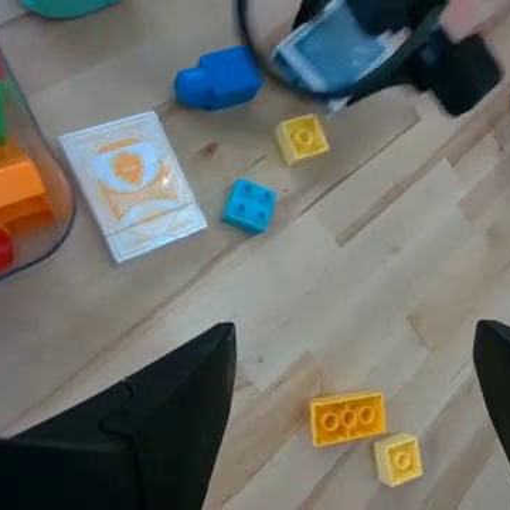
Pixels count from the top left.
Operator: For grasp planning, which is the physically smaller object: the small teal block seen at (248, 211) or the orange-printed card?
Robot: The small teal block
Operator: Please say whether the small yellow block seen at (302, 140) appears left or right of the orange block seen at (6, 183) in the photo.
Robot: Right
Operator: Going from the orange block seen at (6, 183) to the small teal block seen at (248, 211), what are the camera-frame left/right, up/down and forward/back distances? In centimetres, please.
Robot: Right 11.1 cm, then down 0.4 cm, then forward 10.6 cm
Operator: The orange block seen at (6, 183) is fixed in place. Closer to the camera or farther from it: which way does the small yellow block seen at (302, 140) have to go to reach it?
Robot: Closer
